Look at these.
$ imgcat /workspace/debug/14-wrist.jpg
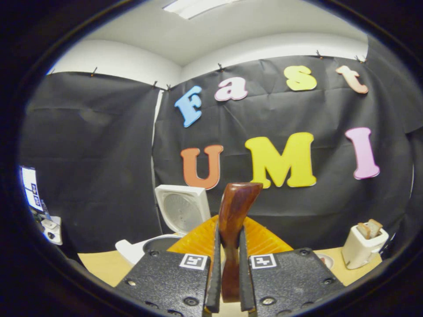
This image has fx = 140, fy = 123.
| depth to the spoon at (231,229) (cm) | 9.7 |
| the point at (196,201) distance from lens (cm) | 40.2 |
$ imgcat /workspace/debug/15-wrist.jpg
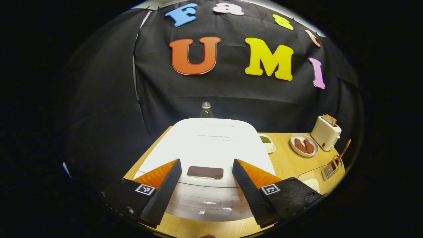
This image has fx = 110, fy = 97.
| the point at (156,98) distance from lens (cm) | 63.0 |
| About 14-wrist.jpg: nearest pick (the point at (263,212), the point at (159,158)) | point at (263,212) |
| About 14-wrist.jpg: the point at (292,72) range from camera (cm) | 65.7 |
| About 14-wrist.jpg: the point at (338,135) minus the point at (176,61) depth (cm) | -136.5 |
